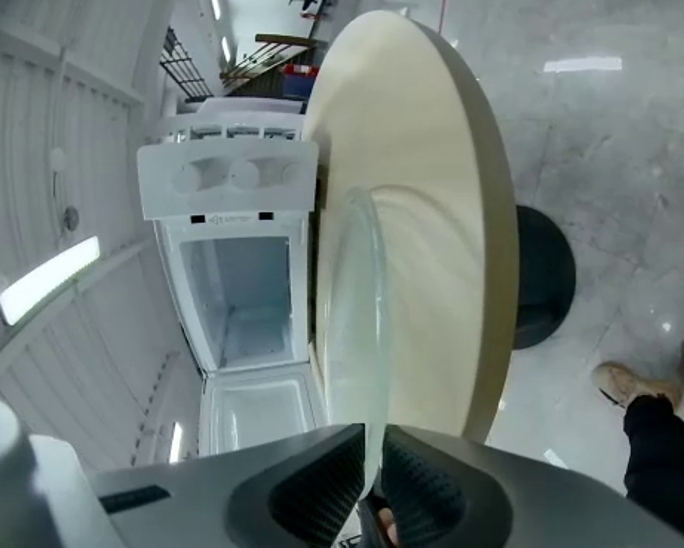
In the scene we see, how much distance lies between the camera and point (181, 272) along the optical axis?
0.34 metres

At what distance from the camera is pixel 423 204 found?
11.6 centimetres

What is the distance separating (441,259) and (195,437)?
5254 millimetres

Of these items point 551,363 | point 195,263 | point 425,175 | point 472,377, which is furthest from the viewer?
point 551,363

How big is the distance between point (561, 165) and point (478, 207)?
83.9 cm

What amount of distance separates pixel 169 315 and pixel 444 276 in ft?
14.05

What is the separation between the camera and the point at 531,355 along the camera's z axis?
563 millimetres

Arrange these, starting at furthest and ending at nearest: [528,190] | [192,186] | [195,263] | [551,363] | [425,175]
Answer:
[528,190] → [551,363] → [195,263] → [192,186] → [425,175]

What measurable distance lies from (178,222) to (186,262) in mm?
68

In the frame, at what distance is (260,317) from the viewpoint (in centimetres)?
63.5

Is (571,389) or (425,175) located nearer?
(425,175)

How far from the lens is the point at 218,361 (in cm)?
44.4

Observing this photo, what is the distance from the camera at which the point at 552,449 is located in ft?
1.32

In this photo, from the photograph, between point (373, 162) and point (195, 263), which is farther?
point (195, 263)

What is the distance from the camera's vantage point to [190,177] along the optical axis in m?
0.25

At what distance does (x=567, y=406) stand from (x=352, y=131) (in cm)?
88.4

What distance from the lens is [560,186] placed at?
518 mm

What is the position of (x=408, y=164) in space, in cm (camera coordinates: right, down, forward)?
(3.8, -6.7, 12.9)

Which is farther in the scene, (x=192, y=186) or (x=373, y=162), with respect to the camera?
(x=192, y=186)

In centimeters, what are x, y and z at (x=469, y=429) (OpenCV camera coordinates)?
(6.0, 7.3, 7.9)

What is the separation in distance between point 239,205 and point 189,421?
4.85 metres

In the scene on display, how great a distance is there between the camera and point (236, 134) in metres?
2.69

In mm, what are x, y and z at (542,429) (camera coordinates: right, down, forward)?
(674, 507, 461)
